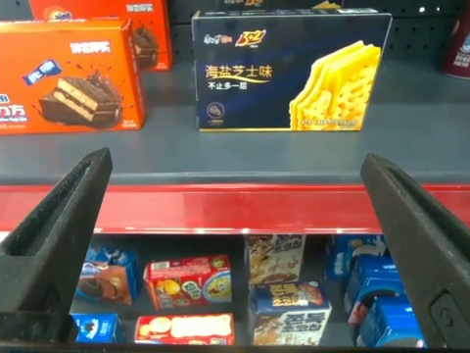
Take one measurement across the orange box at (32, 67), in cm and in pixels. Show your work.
Actual size ≈ 10.1 cm
Edges: (31, 22), (35, 133)
Size in pixels = √((35 − 31)² + (133 − 22)²) = 111 px
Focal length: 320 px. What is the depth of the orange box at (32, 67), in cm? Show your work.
Distance = focal length × actual size / size in pixels = 320 × 10.1 / 111 = 29.1 cm
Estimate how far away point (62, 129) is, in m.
0.32
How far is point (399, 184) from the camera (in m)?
0.11
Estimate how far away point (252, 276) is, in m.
0.62
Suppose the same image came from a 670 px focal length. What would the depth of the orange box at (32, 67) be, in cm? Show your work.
Distance = focal length × actual size / size in pixels = 670 × 10.1 / 111 = 61.0 cm
